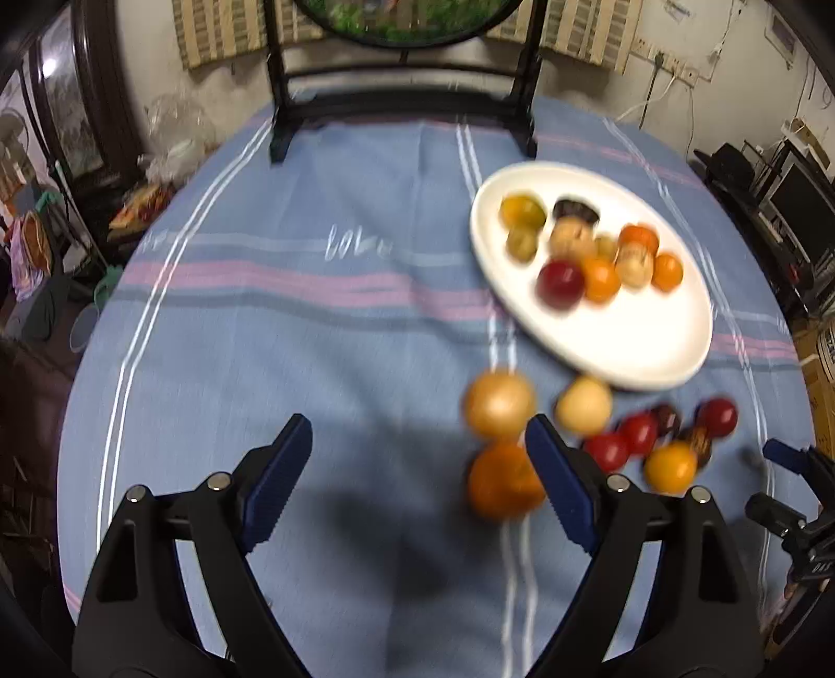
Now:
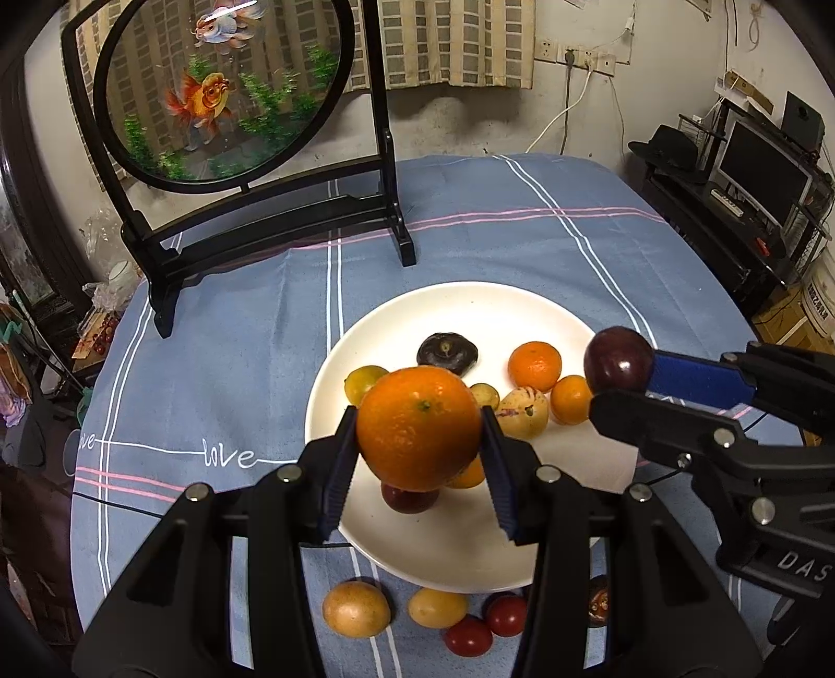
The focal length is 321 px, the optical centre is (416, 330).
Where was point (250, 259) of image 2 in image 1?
[378, 122]
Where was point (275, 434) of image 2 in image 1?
[415, 238]
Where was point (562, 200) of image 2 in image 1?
[648, 158]
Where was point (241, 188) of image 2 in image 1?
[401, 56]
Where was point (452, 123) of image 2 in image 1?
[544, 84]
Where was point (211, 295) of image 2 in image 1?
[334, 140]
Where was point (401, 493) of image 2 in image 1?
[567, 277]
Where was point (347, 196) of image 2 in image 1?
[484, 94]
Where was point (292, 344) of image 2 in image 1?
[434, 180]
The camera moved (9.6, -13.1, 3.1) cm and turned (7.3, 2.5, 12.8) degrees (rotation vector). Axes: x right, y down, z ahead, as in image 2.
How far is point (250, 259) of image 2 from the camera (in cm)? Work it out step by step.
Match in image 1: (378, 122)
Lens distortion: too large to triangulate
Depth by eye ≈ 39.3 cm
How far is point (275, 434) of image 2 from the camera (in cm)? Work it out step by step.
Match in image 1: (415, 238)
Lens distortion: too large to triangulate
Depth by eye ≈ 24.6 cm
